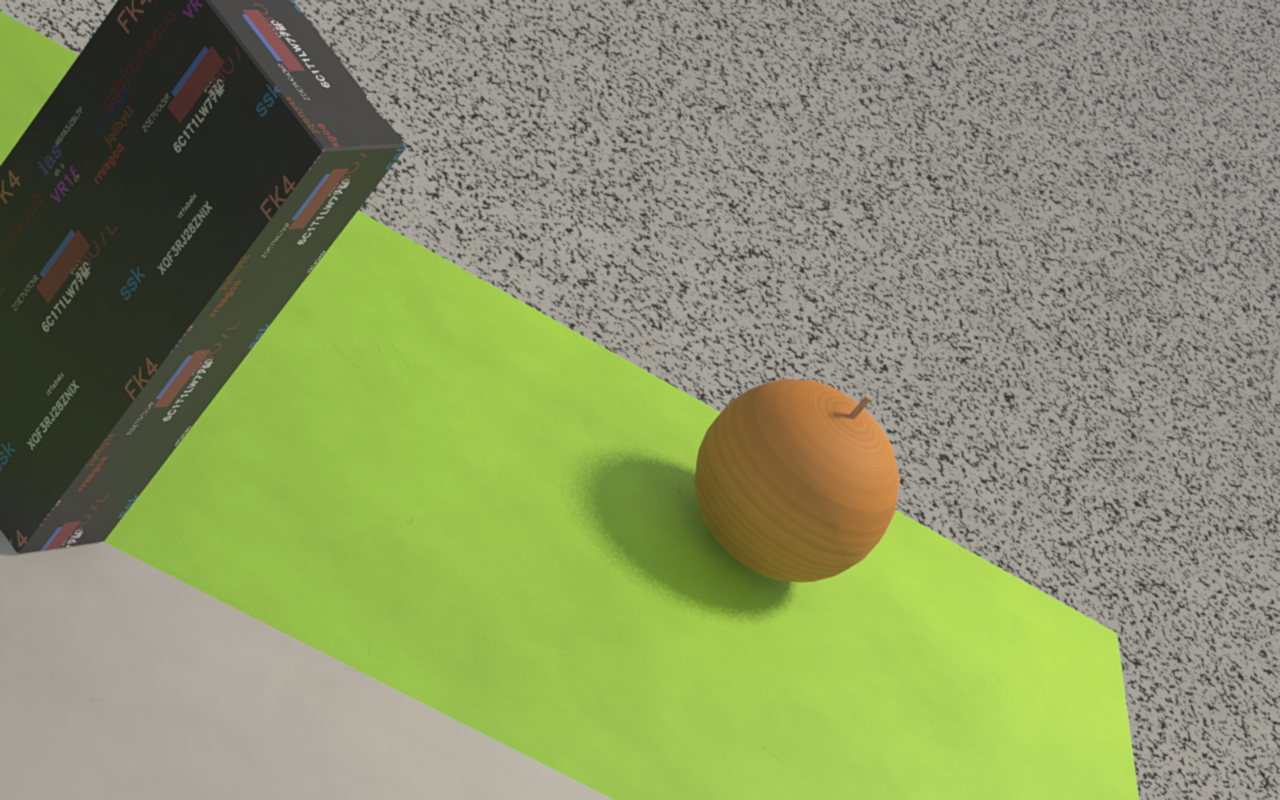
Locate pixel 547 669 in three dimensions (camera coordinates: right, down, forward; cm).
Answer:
(-3.0, 8.9, 152.3)

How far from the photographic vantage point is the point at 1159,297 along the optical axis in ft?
12.426

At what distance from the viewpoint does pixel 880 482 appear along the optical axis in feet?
5.305

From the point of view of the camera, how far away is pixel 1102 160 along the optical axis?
391.4cm

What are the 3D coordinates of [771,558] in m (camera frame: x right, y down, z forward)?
(0.046, 0.055, 1.616)

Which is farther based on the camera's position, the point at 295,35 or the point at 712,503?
the point at 712,503

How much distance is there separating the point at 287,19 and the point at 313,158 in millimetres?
58

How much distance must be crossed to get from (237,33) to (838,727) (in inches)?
15.64

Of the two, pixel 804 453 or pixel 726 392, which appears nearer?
pixel 804 453

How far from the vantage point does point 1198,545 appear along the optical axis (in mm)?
3513

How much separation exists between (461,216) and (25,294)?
1.824 meters

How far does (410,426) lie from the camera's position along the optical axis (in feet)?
5.181

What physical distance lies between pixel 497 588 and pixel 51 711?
0.227 metres

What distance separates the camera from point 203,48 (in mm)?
1336

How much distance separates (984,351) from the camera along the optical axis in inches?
139.05

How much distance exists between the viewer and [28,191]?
138.1cm

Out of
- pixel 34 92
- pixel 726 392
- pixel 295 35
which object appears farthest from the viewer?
pixel 726 392

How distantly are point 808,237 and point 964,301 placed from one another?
0.504ft

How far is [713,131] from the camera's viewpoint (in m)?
3.525

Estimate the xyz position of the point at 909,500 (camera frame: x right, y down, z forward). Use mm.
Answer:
(192, 72, 3296)

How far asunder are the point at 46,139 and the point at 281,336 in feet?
0.693

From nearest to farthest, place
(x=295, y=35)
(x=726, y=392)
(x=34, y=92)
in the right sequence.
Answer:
(x=295, y=35)
(x=34, y=92)
(x=726, y=392)
